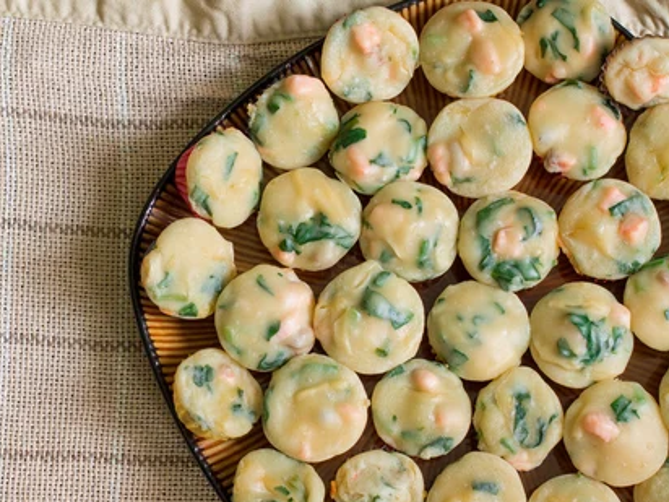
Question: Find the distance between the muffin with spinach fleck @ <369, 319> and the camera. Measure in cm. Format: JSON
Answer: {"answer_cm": 62.7}

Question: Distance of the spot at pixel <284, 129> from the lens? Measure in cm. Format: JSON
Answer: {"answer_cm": 64.2}

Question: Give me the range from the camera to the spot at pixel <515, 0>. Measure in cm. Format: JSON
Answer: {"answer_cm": 66.1}

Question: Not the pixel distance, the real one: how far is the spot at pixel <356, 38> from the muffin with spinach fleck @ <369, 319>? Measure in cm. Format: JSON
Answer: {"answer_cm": 12.3}

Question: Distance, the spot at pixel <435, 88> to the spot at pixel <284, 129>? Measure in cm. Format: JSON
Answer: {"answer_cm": 7.2}

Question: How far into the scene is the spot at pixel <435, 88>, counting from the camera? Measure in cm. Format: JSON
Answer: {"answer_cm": 65.5}

